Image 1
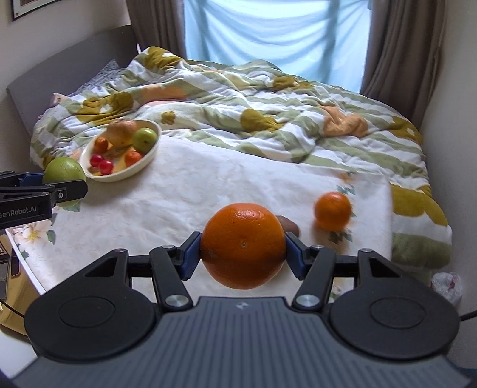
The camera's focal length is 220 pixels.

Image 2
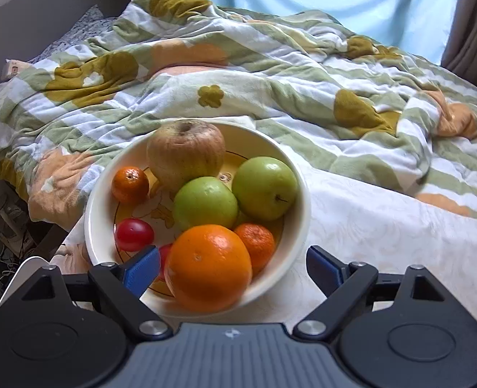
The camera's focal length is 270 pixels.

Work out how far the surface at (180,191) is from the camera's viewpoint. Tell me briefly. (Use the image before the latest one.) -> The surface at (180,191) sits about 36.2 centimeters away.
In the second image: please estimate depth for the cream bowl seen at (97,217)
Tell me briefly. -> Depth: 21.9 centimeters.
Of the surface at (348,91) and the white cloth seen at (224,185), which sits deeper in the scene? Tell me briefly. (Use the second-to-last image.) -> My answer is the surface at (348,91).
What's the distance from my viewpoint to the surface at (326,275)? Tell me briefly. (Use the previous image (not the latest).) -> It's roughly 7.2 centimeters from the lens.
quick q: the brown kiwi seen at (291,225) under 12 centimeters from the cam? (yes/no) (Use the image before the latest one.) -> No.
